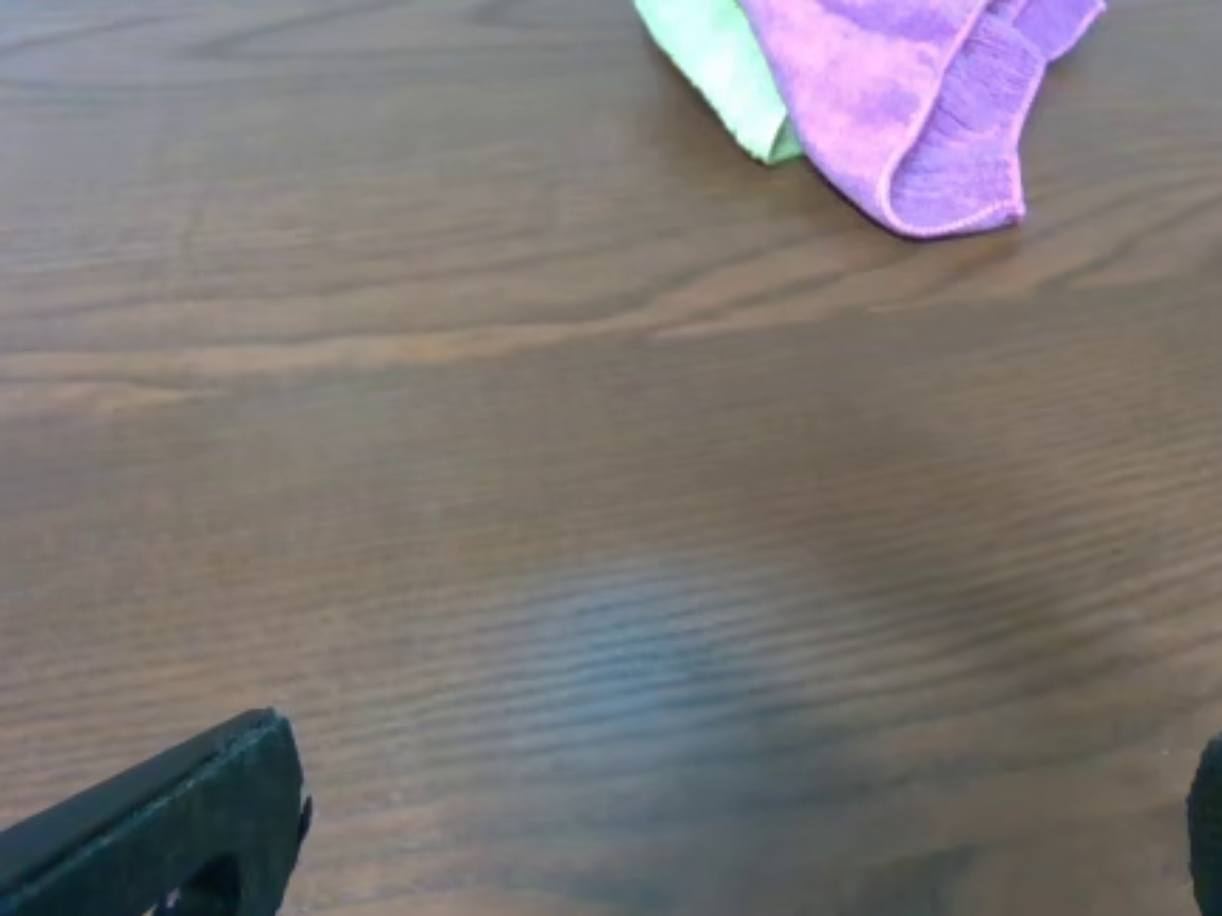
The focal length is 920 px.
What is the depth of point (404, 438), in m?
0.29
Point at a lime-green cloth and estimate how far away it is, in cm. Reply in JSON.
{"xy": [707, 12], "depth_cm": 38.0}
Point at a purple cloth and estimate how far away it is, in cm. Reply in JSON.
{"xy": [914, 41], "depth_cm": 36.0}
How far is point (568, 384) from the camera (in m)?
0.30
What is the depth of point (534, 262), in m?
0.34
